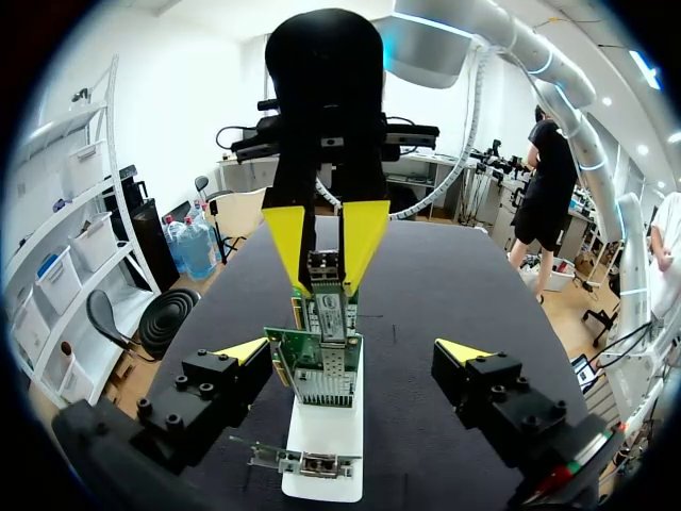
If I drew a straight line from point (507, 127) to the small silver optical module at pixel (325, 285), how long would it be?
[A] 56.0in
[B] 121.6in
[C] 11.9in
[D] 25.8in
[B] 121.6in

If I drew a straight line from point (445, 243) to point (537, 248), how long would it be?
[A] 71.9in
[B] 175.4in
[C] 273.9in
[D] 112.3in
[A] 71.9in

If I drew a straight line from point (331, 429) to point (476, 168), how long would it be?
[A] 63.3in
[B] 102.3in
[B] 102.3in

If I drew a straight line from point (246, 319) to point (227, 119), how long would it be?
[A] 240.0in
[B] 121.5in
[B] 121.5in

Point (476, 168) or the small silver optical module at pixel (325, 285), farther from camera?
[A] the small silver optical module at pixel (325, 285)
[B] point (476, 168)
[B] point (476, 168)

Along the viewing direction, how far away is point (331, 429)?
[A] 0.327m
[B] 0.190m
[B] 0.190m

